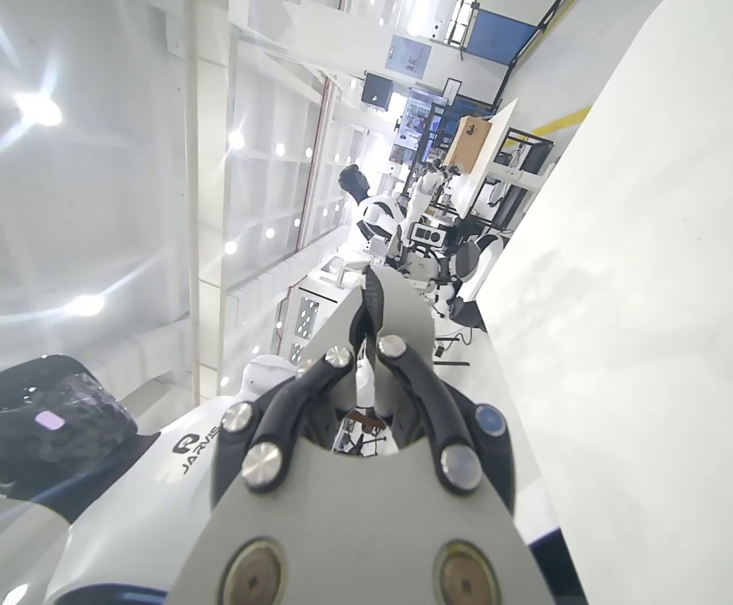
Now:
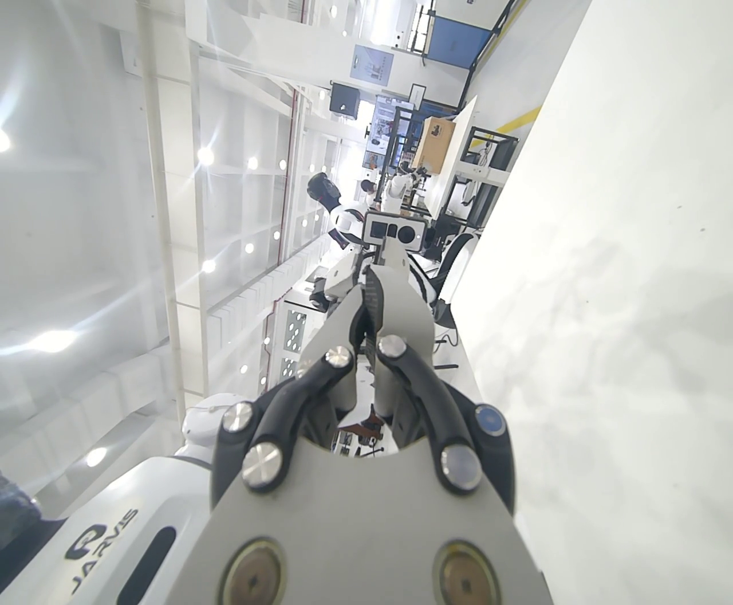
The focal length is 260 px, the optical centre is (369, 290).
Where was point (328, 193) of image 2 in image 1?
[359, 185]
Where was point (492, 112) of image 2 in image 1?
[530, 112]
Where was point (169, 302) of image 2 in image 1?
[192, 279]
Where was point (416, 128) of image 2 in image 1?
[447, 124]
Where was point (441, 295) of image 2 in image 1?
[459, 293]
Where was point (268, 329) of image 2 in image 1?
[281, 314]
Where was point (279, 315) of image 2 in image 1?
[292, 301]
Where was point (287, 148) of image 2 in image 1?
[314, 136]
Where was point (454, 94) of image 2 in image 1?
[490, 91]
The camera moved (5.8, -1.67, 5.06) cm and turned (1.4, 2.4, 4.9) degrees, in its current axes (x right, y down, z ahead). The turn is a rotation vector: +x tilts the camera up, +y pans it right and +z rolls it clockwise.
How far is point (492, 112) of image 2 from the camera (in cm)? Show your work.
Same point in image 1: (530, 112)
Lens distortion: small
With the camera's turn undone = (530, 112) rotated by (-1.4, -2.4, -4.9) degrees = (498, 113)
Disparity in x = 498 - 492 = 6 px, too small to triangulate
Estimated depth ~ 253.2 cm
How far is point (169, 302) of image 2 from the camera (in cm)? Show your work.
Same point in image 1: (192, 279)
Lens distortion: small
With the camera's turn undone = (192, 279) rotated by (-1.4, -2.4, -4.9) degrees = (176, 301)
Disparity in x = 176 - 169 = 7 px, too small to triangulate
Estimated depth ~ 339.5 cm
